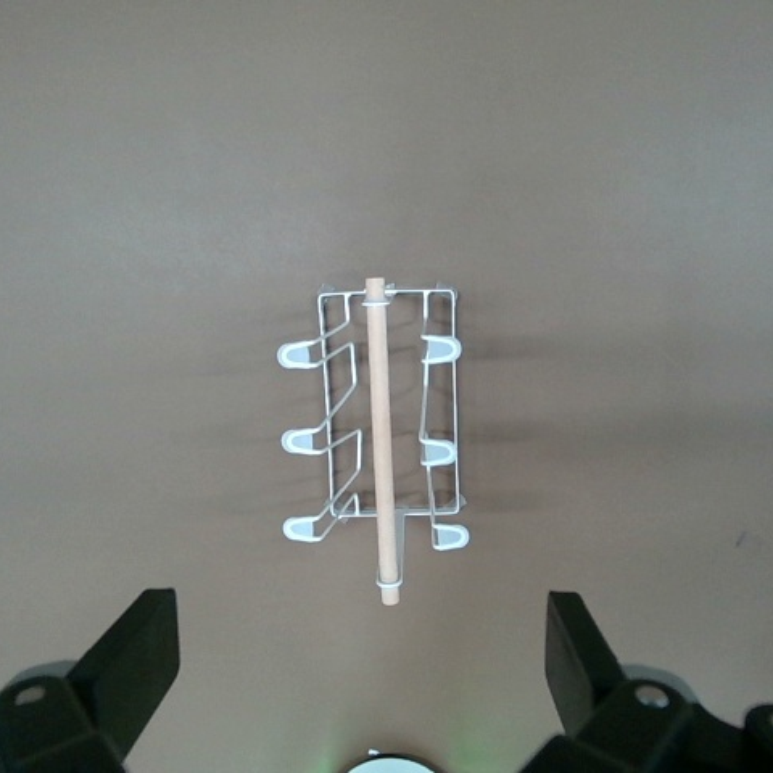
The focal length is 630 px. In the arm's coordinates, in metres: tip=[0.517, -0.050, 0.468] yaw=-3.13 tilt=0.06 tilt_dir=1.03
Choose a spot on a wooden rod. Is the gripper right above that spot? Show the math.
Wooden rod: pixel (376, 298)
Where the gripper would land: (407, 387)
Gap right in the image ≈ -0.015 m
Gap up in the image ≈ 0.088 m
Image right, in the arm's axes = (cos(yaw), sin(yaw)) = (cos(-3.13), sin(-3.13)) = (-1.000, -0.012)
Image up, in the arm's axes = (-sin(yaw), cos(yaw)) = (0.012, -1.000)
Move = gap right · image right + gap up · image up = -0.015 · (-1.000, -0.012) + 0.088 · (0.012, -1.000) = (0.016, -0.088) m
Target = tip + move = (0.517, -0.050) + (0.016, -0.088) = (0.533, -0.138) m
Distance to move = √(0.016² + (-0.088)²) = 0.089 m
Lined up (within 0.02 m)? 0.089 ≥ 0.02, so no
